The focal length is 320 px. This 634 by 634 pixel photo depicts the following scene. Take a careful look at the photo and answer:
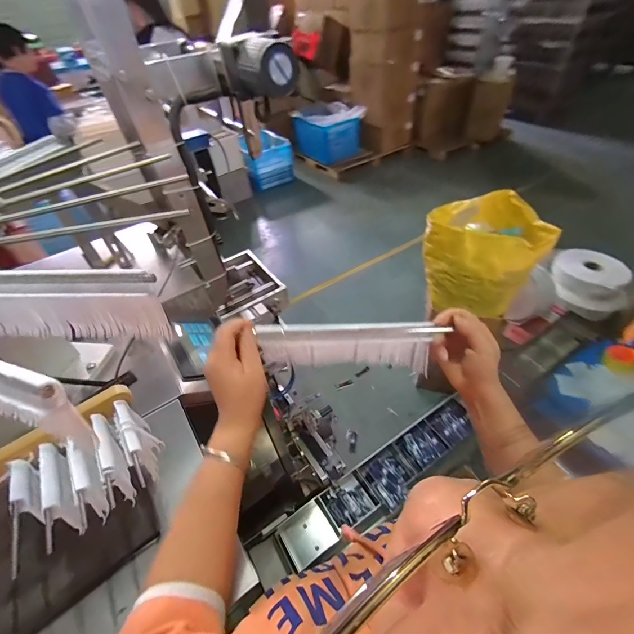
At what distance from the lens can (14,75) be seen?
6.167 ft

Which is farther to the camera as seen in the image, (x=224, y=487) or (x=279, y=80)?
(x=279, y=80)

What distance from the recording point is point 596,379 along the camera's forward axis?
1133mm

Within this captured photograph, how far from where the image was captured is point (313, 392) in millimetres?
1706

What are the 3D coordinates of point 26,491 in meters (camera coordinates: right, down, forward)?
(-0.311, 0.187, 0.343)

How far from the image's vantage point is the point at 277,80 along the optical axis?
470 millimetres

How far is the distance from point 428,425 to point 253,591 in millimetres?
929

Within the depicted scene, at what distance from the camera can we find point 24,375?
0.622 feet

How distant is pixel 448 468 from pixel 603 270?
4.704ft

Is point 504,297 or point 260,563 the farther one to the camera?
point 504,297

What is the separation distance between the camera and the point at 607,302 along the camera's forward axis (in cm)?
165.8

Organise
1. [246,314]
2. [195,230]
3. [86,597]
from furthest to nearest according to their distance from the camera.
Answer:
[246,314] > [195,230] > [86,597]

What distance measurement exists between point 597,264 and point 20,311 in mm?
2243

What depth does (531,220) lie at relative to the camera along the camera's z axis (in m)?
1.193

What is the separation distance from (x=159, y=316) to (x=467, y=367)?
13.88 inches

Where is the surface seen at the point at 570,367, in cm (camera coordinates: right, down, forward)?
(91.0, 18.1, 114.8)

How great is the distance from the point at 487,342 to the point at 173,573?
1.313ft

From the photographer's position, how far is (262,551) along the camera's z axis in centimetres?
96.8

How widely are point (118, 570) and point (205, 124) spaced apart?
0.943 m

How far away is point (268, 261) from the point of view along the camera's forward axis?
2913 mm

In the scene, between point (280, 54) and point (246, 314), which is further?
point (246, 314)

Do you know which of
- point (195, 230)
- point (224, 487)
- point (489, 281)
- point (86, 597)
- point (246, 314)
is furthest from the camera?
point (489, 281)

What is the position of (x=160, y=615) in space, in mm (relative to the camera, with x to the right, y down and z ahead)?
(-127, 242, 260)
